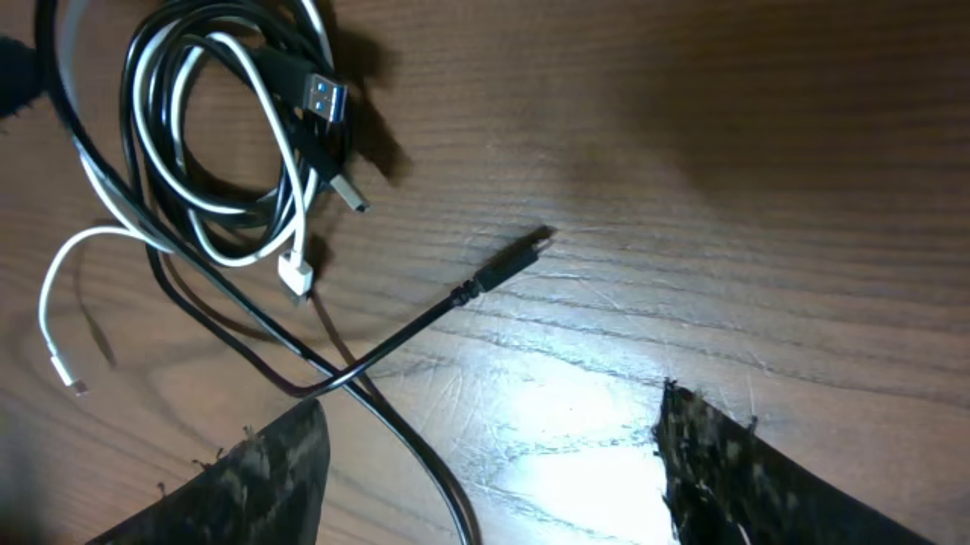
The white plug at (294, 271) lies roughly 13 cm from the fingertips.
